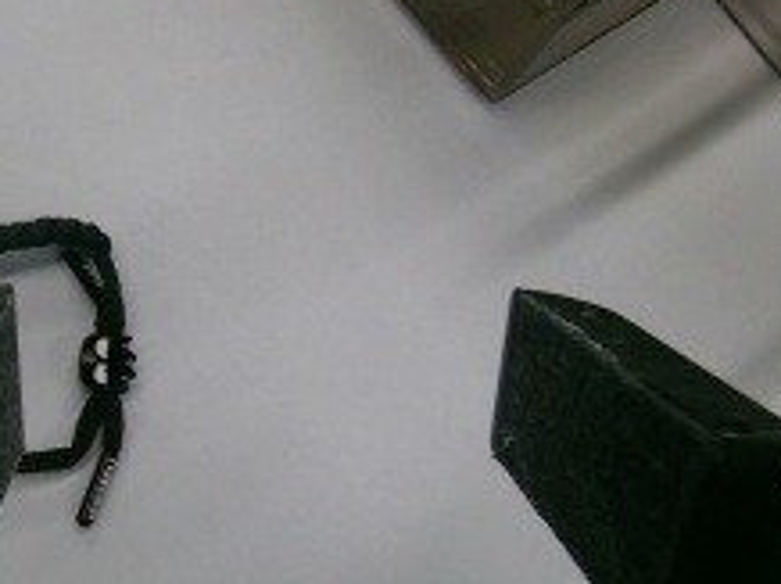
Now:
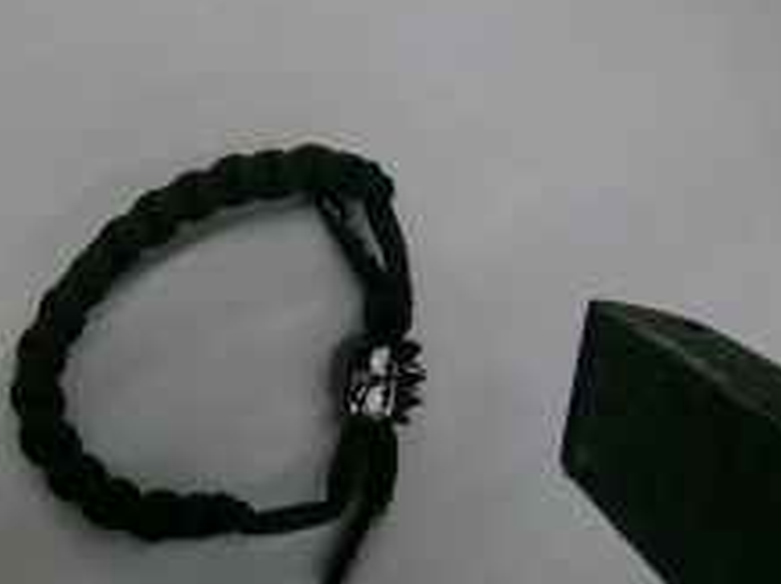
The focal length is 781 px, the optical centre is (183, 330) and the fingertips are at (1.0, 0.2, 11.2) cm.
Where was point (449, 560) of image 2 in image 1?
[171, 498]
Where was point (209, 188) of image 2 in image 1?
out of view
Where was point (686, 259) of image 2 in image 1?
[311, 282]
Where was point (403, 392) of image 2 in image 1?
[119, 366]
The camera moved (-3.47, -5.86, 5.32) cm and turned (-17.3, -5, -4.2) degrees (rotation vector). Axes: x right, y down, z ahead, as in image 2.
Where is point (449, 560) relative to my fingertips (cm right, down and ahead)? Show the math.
Match in image 1: (171, 498)
Lens distortion: small
Corrected for the turn = (171, 498) rotated by (17.3, 5, 4.2) degrees = (236, 261)
Shift in y = 261 − 560 = -299 px
Pixels from centre = 261 − 330 = -69 px
Depth = (focal length × move down − pixels from centre × move ahead) / shift = (781 × (-5.86) − (-69) × 5.32) / (-299) = (-4576.66 − (-367.08)) / (-299) = -4209.58 / (-299) = 14.1 cm
Right of the camera = (x − centre x) × depth / focal length = (449 − 183) × 14.1 / 781 = 4.8 cm
Down from the camera = (y − centre y) × depth / focal length = (560 − 330) × 14.1 / 781 = 4.2 cm
Offset = (right, down, depth) − fingertips = (4.8, 4.2, 14.1) − (1.0, 0.2, 11.2) = (3.8, 4.0, 2.9) cm
Between the fingers? no
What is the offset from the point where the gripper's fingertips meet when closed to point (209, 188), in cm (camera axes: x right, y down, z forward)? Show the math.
Match in image 1: out of view, so can't triangulate
Depth ≈ 13.1 cm
Right of the camera = (x − centre x) × depth / focal length = (209 − 183) × 13.1 / 781 = 0.4 cm
Down from the camera = (y − centre y) × depth / focal length = (188 − 330) × 13.1 / 781 = -2.4 cm
Offset = (right, down, depth) − fingertips = (0.4, -2.4, 13.1) − (1.0, 0.2, 11.2) = (-0.6, -2.6, 1.9) cm
Between the fingers? no
